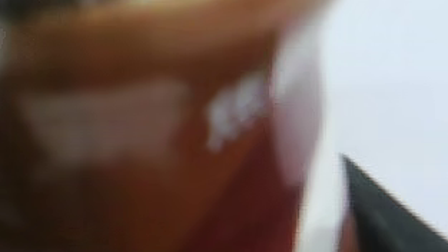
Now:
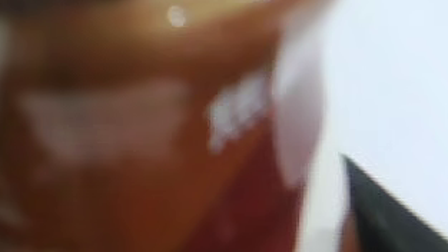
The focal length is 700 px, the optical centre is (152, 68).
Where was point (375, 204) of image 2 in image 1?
on the gripper
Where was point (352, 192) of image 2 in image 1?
on the gripper
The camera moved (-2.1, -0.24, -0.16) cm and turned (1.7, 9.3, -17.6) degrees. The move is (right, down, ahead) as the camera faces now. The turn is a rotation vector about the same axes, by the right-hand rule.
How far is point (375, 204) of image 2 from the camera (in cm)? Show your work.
In image 1: it moves with the camera, so can't triangulate
Estimated depth ≈ 9.9 cm
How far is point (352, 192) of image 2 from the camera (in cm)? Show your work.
In image 1: it moves with the camera, so can't triangulate
Estimated depth ≈ 10.3 cm
